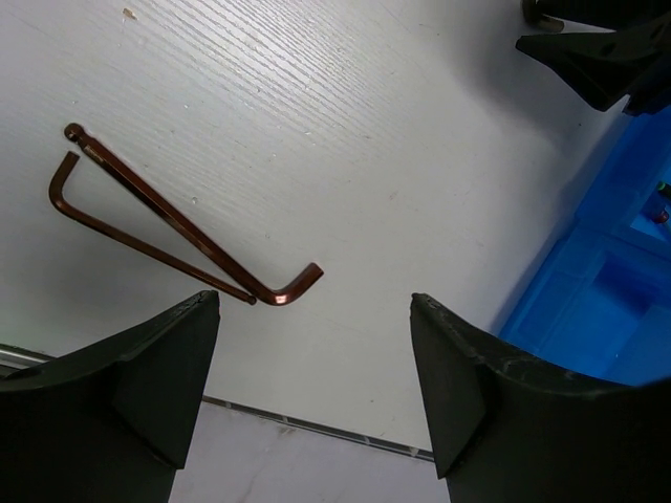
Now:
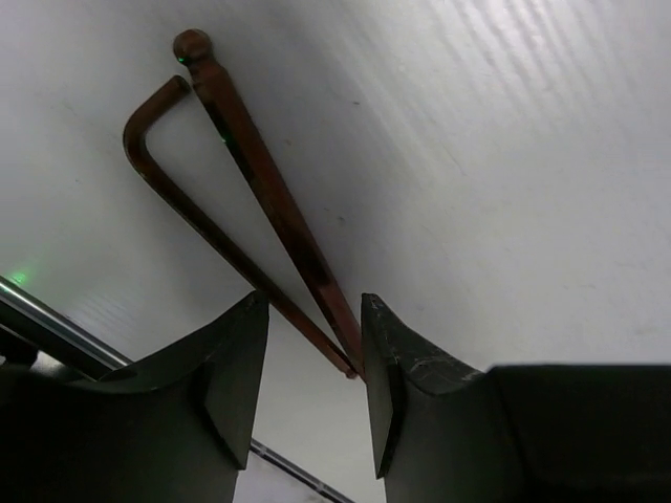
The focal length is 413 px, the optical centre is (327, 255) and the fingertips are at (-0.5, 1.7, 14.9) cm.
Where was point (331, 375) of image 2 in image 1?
[238, 309]
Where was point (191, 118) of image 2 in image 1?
[85, 172]
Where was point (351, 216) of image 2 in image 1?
[199, 195]
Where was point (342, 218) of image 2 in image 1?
[195, 197]
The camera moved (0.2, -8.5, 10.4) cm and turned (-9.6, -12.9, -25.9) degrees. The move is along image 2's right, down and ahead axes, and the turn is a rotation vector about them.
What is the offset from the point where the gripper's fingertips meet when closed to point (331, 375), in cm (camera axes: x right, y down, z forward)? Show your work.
Match in image 1: (238, 309)
Lens distortion: small
Corrected for the turn = (238, 309) rotated by (9.6, 12.9, 25.9) degrees = (331, 218)
Parallax in y = 218 - 375 = -157 px
Pixels from centre = 218 - 255 = -37 px
Depth = (focal length * move down - pixels from centre * move ahead) / parallax = (413 * (-8.5) - (-37) * 10.4) / (-157) = (-3510.5 - (-384.8)) / (-157) = -3125.7 / (-157) = 19.9 cm
Right of the camera = (x - centre x) * depth / focal length = (331 - 327) * 19.9 / 413 = 0.2 cm
Down from the camera = (y - centre y) * depth / focal length = (375 - 255) * 19.9 / 413 = 5.8 cm
From the fingertips = (right, down, depth) - fingertips = (0.2, 5.8, 19.9) - (-0.5, 1.7, 14.9) = (0.7, 4.1, 5.0) cm
Is that point where the fingertips would close? no
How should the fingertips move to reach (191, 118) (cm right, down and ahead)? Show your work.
Match in image 1: (85, 172)
Lens distortion: small
Corrected for the turn = (85, 172) rotated by (9.6, 12.9, 25.9) degrees = (255, 32)
Parallax in y = 32 - 118 = -86 px
Pixels from centre = 32 - 255 = -223 px
Depth = (focal length * move down - pixels from centre * move ahead) / parallax = (413 * (-8.5) - (-223) * 10.4) / (-86) = (-3510.5 - (-2319.2)) / (-86) = -1191.3 / (-86) = 13.9 cm
Right of the camera = (x - centre x) * depth / focal length = (191 - 327) * 13.9 / 413 = -4.6 cm
Down from the camera = (y - centre y) * depth / focal length = (118 - 255) * 13.9 / 413 = -4.6 cm
From the fingertips = (right, down, depth) - fingertips = (-4.6, -4.6, 13.9) - (-0.5, 1.7, 14.9) = (-4.1, -6.3, -1.0) cm
Is that point where the fingertips would close? no
